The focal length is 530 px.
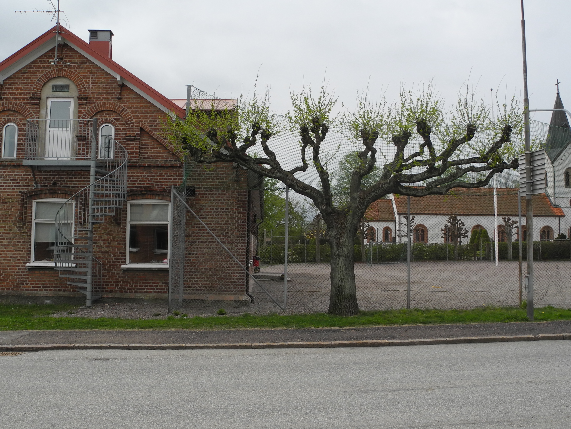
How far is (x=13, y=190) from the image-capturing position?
15094 millimetres

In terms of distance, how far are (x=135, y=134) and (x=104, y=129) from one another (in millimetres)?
979

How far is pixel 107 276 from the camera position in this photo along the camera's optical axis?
14.8 m

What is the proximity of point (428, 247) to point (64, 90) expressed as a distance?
12.5 m

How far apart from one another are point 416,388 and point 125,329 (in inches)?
258

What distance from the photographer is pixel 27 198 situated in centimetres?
1504

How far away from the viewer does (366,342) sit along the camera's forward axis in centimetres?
941

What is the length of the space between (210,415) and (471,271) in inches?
514

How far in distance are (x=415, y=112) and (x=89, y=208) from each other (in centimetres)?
873

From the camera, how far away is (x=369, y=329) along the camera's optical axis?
1062 centimetres

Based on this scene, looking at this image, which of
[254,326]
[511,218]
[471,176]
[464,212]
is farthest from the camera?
[511,218]

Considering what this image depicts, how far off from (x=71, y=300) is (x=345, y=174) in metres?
9.38

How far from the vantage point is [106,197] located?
47.5ft

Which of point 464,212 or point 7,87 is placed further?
point 464,212

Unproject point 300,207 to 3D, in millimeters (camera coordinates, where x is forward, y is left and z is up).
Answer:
(39506, -1141, 555)

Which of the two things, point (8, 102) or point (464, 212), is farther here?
point (464, 212)

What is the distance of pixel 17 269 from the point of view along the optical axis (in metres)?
15.0

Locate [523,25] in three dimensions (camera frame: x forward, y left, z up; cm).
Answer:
(1201, -540, 428)

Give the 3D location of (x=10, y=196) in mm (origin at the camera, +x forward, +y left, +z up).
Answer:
(15095, 7890, 521)

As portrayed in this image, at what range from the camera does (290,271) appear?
1482cm

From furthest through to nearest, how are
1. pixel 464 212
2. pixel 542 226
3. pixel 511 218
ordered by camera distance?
1. pixel 511 218
2. pixel 464 212
3. pixel 542 226

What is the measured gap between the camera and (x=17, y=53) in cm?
1512

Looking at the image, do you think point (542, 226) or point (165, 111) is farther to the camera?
point (542, 226)
